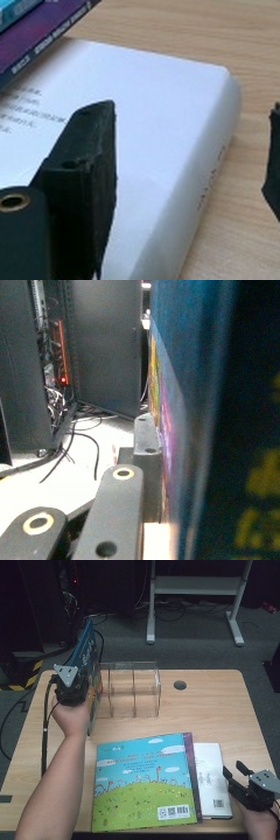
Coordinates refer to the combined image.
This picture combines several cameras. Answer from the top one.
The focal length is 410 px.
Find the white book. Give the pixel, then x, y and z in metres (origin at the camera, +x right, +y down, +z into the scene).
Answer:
[138,130], at (0.000, -0.004, 0.160)

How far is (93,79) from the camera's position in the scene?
0.612ft

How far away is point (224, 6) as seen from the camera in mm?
328

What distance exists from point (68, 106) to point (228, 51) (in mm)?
144

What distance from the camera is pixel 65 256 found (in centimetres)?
7.7

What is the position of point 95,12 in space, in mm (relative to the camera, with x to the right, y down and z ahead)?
(-36, -103, 326)

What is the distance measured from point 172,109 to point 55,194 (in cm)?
10.3

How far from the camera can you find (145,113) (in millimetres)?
168

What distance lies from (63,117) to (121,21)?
0.552 feet

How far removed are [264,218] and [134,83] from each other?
0.082 metres

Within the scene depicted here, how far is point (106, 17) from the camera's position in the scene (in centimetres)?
31.8

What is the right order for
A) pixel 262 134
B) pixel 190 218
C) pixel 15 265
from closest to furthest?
1. pixel 15 265
2. pixel 190 218
3. pixel 262 134

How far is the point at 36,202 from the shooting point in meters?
0.070

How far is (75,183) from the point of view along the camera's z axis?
0.072m

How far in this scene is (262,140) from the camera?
0.210m

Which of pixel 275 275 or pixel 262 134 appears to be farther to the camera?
pixel 262 134

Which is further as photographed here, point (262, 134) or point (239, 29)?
point (239, 29)

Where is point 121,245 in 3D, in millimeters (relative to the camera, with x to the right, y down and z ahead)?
(-5, 31, 124)
